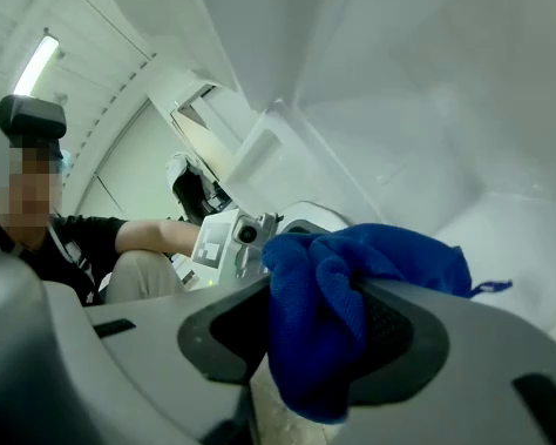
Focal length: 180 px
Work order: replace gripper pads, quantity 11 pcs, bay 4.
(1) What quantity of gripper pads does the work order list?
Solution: The work order lists 11 pcs.
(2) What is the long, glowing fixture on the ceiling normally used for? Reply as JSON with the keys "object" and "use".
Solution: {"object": "ceiling light", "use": "lighting up a room"}
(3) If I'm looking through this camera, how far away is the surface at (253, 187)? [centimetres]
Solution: 42.4 cm.
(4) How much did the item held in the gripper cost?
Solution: The photo doesn't show what it cost, so I can't tell.
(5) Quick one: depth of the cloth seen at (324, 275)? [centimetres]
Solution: 9.4 cm.
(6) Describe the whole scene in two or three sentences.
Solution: A gripper with pale jaws and dark pads holds a bunched-up blue cloth next to smooth white surfaces. On the left, a person in a dark top and light trousers sits near a pale device with a round lens. A bright light shines from the white ceiling above.
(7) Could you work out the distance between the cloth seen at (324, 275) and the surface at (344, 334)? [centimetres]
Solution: 3.6 cm.
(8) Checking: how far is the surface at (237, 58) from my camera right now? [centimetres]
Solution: 8.9 cm.
